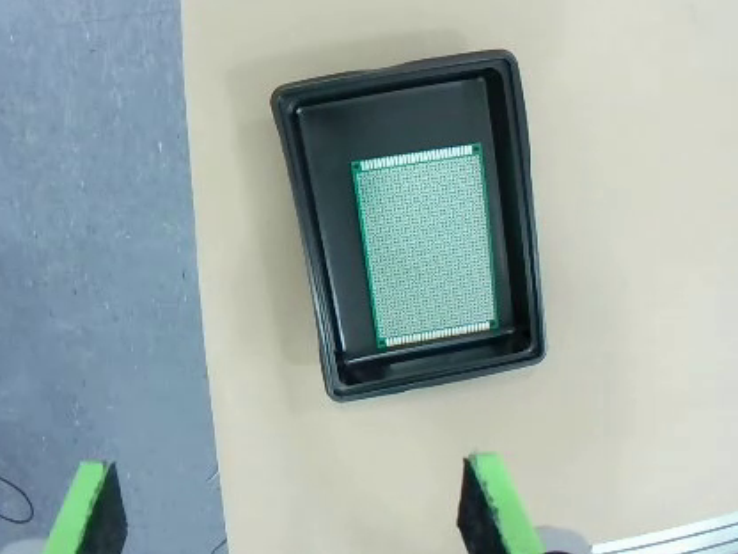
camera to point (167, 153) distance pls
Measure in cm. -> Approx. 121.7cm
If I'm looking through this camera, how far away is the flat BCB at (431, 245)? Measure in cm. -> Approx. 39.3cm
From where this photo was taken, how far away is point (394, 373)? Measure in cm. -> Approx. 39.4cm
